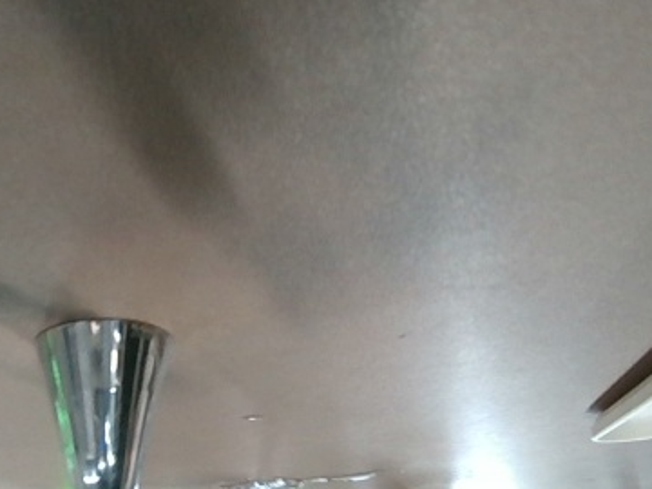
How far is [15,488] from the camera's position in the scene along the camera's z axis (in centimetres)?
47.2

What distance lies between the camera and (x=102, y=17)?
9.0cm

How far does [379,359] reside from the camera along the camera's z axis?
258mm

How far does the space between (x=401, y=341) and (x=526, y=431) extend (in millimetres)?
272

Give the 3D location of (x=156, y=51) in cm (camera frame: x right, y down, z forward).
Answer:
(-2.3, -2.6, 9.7)

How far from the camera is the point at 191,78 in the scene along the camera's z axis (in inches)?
4.07

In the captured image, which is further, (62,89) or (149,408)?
(149,408)

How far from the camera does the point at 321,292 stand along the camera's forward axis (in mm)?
188

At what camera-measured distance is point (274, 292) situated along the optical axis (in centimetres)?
18.4

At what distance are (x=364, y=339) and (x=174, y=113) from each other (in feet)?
0.458

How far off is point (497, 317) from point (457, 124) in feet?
0.383

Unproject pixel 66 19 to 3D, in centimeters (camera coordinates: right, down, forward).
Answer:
(-3.3, -2.9, 8.9)

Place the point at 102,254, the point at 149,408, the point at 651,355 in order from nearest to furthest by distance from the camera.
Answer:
the point at 102,254, the point at 149,408, the point at 651,355

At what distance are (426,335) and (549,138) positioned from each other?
0.381ft

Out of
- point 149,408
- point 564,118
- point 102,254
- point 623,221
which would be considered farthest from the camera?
point 149,408

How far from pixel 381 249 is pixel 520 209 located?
0.032 m

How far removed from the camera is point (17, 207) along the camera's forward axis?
12.8 centimetres

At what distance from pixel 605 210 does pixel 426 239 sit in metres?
0.039

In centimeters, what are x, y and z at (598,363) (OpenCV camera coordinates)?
(11.3, 5.0, 30.5)

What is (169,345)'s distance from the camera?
209 mm

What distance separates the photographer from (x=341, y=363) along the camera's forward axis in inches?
10.15
